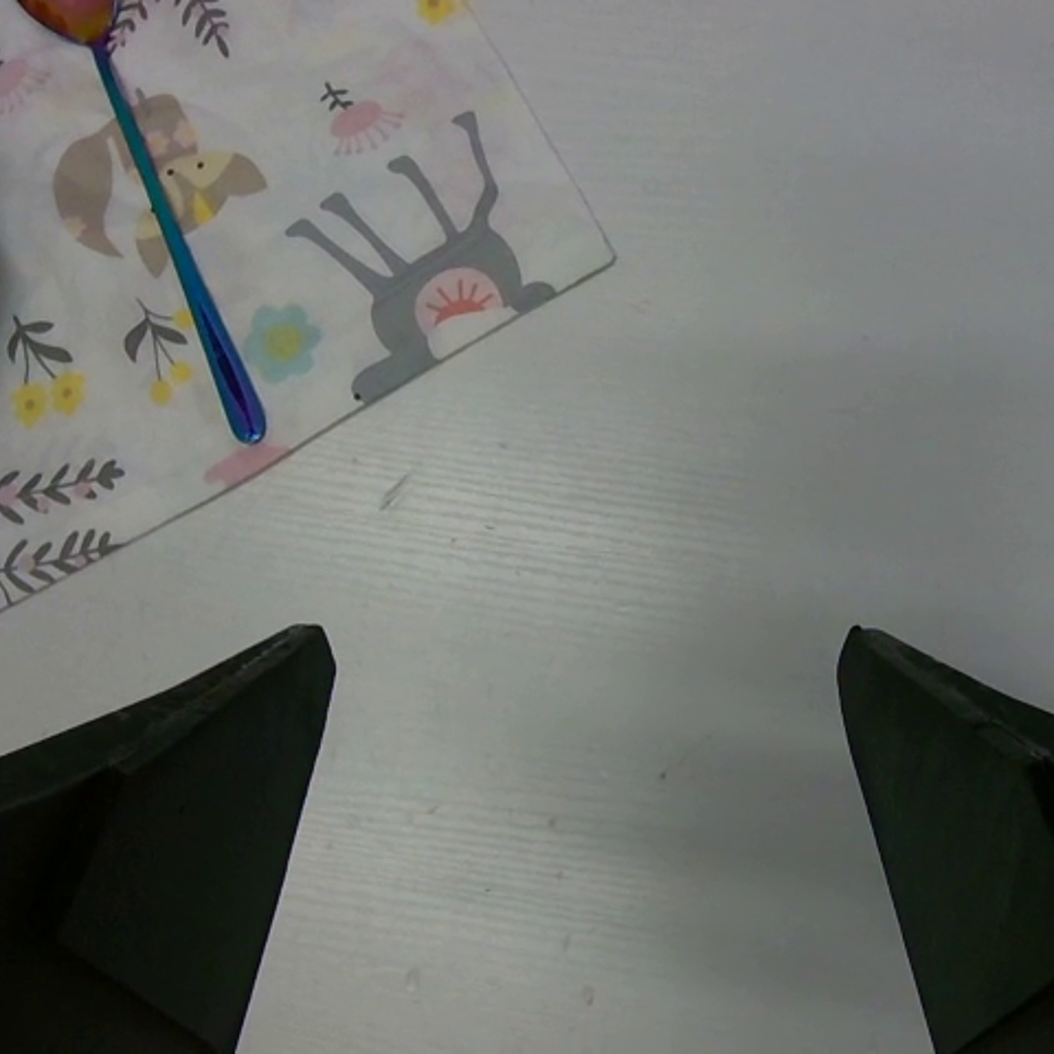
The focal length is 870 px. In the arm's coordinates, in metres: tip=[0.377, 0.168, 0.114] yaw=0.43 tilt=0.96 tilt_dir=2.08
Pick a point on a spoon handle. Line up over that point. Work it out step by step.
Spoon handle: pixel (181, 242)
Where the gripper would land: (625, 631)
Error right in the picture ≈ -0.146 m
Error up in the picture ≈ 0.128 m
Picture right, in the arm's axes = (cos(yaw), sin(yaw)) = (cos(0.43), sin(0.43)) = (0.909, 0.417)
Picture up, in the arm's axes = (-sin(yaw), cos(yaw)) = (-0.417, 0.909)
Move = error right · picture right + error up · picture up = -0.146 · (0.909, 0.417) + 0.128 · (-0.417, 0.909) = (-0.186, 0.055) m
New position = tip + move = (0.377, 0.168) + (-0.186, 0.055) = (0.191, 0.223) m
Length of the move = √((-0.186)² + 0.055²) = 0.194 m
Lined up before the move (within 0.02 m)? 0.194 ≥ 0.02, so no
